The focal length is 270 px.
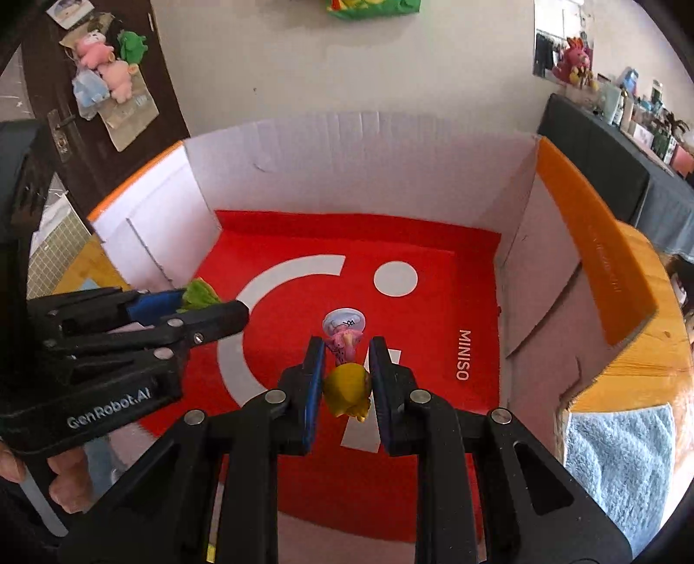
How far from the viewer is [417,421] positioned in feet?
0.222

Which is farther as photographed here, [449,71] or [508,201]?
[449,71]

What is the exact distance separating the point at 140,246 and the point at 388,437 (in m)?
0.215

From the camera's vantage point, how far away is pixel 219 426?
2.51 inches

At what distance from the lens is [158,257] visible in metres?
0.185

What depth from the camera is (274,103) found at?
3.440ft

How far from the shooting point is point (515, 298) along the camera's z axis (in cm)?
15.2

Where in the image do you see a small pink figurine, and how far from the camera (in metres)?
(345, 336), 0.114 metres

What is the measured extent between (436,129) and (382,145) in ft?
0.124

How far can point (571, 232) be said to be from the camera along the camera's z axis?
87 mm

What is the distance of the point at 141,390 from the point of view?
5.7 centimetres

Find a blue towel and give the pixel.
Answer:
(620,451)

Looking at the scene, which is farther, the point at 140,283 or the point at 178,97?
the point at 178,97

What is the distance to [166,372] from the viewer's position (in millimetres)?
66

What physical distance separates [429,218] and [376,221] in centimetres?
4.1

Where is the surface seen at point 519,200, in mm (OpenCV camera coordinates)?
(118, -52, 149)

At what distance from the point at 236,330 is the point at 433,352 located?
0.383 ft

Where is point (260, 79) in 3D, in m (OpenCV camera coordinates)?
(-0.398, -0.922, 0.953)
